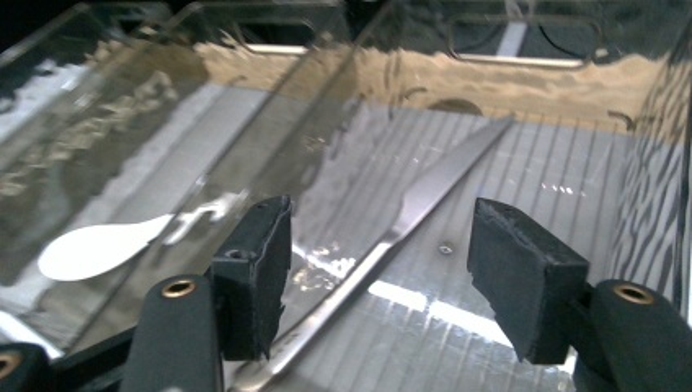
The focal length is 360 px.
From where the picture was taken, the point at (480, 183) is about two hundred sixteen millimetres away.
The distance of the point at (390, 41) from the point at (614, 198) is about one hundred sixty-two millimetres.
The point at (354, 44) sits two hundred nine millimetres from the camera.
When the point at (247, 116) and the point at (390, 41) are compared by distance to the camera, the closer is the point at (390, 41).
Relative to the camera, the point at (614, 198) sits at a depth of one hundred ninety millimetres.
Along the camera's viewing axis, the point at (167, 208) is two hundred seventy-three millimetres out.
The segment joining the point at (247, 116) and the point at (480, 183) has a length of two hundred seven millimetres.
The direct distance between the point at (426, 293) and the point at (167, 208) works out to two hundred four millimetres.
